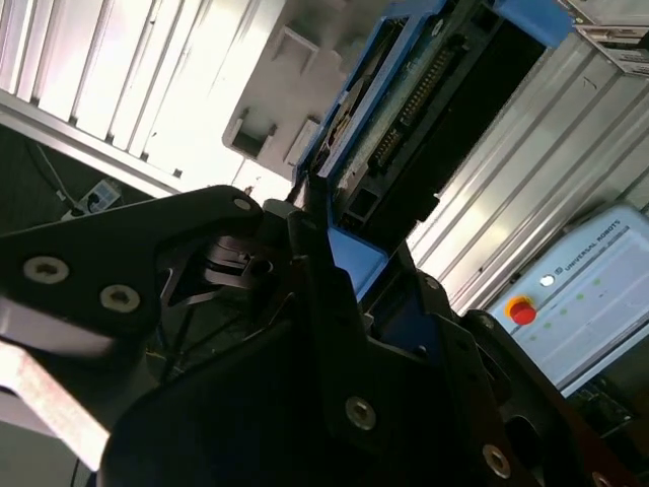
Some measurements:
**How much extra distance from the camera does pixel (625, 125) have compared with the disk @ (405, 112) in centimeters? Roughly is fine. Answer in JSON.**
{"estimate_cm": 33}

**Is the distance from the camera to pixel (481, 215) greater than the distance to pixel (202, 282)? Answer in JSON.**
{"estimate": true}

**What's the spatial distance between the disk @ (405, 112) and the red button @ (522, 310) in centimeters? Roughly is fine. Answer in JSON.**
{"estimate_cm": 46}

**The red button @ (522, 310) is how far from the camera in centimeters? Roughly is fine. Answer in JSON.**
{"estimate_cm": 50}

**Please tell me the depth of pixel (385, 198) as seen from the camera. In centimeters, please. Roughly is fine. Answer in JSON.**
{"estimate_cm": 12}

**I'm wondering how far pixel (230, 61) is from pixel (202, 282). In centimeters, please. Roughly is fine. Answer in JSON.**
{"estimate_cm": 37}

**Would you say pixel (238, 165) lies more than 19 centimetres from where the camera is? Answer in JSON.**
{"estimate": true}

